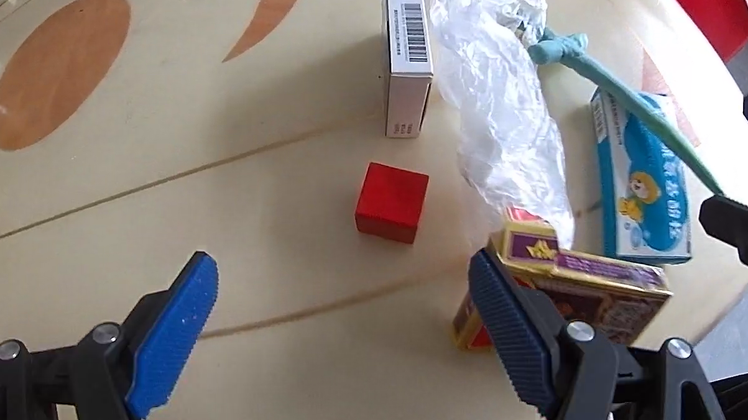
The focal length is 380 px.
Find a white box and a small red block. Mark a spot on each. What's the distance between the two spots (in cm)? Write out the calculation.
White box: pixel (406, 50), depth ≈ 17.2 cm
Small red block: pixel (390, 202), depth ≈ 17.5 cm
Offset in the image plane ≈ 7.1 cm
Depth offset = 17.5 − 17.2 = 0.3 cm
Total distance = √(offset in the image plane² + depth offset²) = √(7.1² + 0.3²) = 7.1 cm
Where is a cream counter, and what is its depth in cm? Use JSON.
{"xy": [283, 378], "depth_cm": 17.0}
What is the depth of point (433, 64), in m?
0.178
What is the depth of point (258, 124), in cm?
23.4
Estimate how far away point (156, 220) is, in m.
0.213
